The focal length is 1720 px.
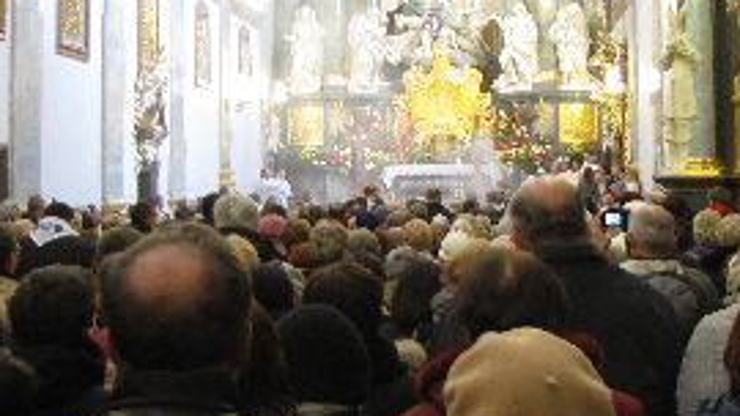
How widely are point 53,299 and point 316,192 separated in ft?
112

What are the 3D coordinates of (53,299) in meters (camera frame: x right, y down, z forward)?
(-0.80, 0.23, 4.37)

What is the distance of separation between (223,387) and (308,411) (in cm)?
157

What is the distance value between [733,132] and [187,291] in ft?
48.2

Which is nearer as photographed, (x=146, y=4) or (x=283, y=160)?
(x=146, y=4)

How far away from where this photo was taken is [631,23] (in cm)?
3198

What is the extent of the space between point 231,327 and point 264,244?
5920 millimetres

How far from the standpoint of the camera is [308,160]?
3848 cm

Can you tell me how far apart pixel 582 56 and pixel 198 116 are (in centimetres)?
979

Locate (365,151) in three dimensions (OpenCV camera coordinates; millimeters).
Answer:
(-94, -1275, 39042)

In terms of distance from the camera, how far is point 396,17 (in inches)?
1587

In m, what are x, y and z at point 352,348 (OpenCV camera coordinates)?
(-0.05, 0.37, 4.50)

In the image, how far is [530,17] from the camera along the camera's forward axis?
38.2 m

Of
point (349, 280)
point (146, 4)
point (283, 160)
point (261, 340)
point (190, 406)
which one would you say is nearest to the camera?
point (190, 406)

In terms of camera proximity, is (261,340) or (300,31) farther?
(300,31)

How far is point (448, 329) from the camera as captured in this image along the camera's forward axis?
505 cm

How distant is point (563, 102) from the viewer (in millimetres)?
37384

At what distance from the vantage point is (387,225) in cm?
1204

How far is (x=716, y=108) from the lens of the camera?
16970mm

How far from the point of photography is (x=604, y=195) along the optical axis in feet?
73.8

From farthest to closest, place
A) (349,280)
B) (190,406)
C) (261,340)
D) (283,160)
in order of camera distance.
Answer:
(283,160) > (349,280) > (261,340) > (190,406)

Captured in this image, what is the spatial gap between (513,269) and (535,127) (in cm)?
3365
